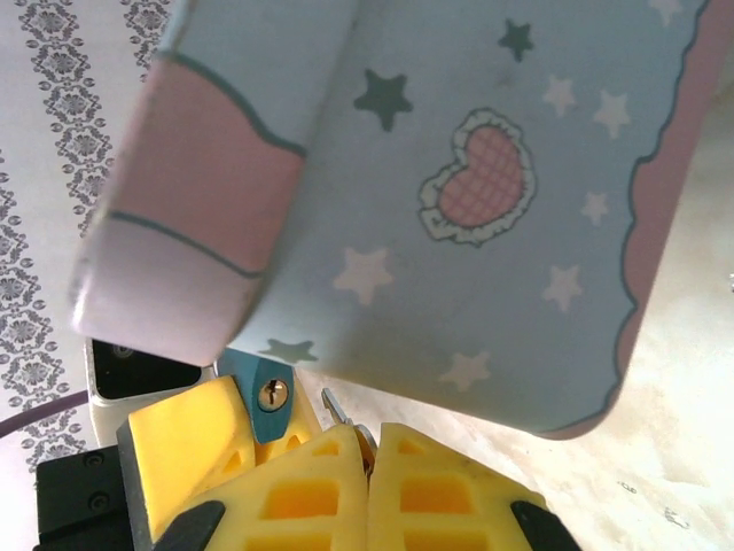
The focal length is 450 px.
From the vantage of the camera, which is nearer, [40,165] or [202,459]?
[202,459]

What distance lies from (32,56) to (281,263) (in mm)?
793

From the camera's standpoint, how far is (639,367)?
13.9 centimetres

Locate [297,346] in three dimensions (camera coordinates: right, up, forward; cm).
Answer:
(-1.0, -1.0, 6.7)

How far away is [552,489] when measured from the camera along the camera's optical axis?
0.193 m

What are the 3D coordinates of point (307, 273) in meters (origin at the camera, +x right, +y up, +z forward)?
(-0.008, 0.001, 0.062)

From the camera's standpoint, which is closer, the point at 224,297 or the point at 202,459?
the point at 224,297

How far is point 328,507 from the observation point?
2.79 inches

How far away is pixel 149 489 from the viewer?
11.0cm

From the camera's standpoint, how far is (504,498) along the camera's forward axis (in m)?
0.064

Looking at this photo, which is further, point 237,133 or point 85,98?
point 85,98

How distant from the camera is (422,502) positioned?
0.232ft

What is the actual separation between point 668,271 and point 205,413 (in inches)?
5.11

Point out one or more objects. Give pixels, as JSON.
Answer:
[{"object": "key", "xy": [330, 402]}]

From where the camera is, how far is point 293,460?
76 mm

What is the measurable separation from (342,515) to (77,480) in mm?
136

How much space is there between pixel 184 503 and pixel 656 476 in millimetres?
141

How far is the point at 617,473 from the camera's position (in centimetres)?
15.7
